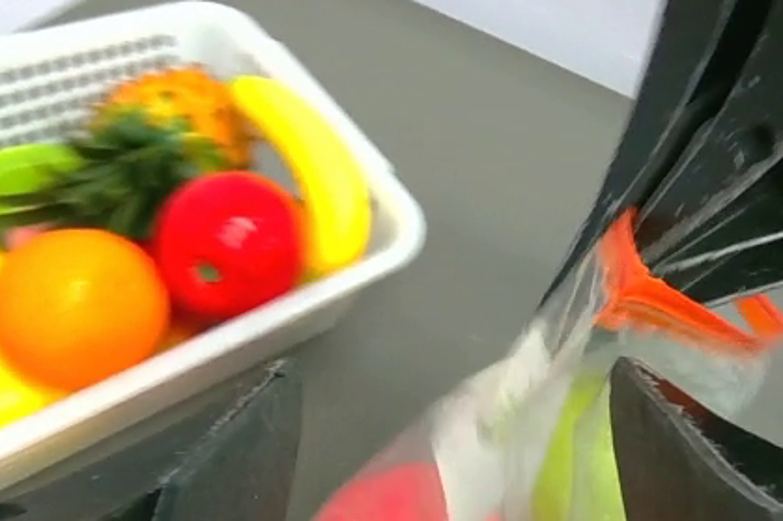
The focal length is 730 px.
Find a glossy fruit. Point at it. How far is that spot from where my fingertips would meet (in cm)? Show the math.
Where the fingertips would meet: pixel (453, 377), depth ≈ 14.9 cm
Glossy fruit: pixel (75, 299), depth ≈ 31.5 cm
Forward = object depth − fingertip depth = 31.5 − 14.9 = 16.6 cm
Right of the fingertips ≈ -16.3 cm
Down from the fingertips ≈ -1.2 cm
Distance = √(forward² + right² + down²) = √(16.6² + (-16.3)² + (-1.2)²) = 23.3 cm
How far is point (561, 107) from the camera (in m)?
0.686
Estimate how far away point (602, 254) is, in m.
0.186
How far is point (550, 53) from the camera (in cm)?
78.1
